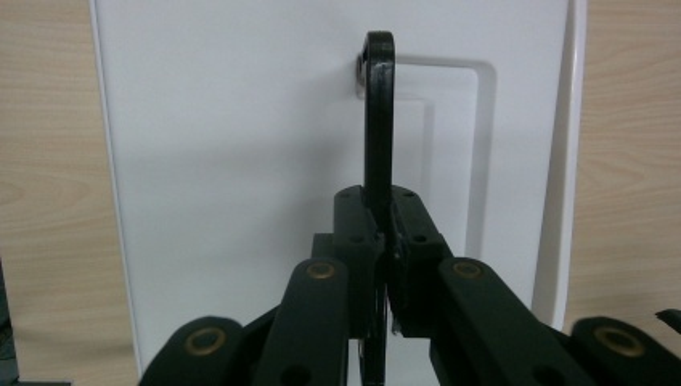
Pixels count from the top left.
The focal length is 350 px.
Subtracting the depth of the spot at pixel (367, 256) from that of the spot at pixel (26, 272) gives 0.206 metres.
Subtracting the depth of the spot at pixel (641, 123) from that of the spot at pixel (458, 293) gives -0.293 metres.
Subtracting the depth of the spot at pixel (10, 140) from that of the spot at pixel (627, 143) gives 0.092 metres.
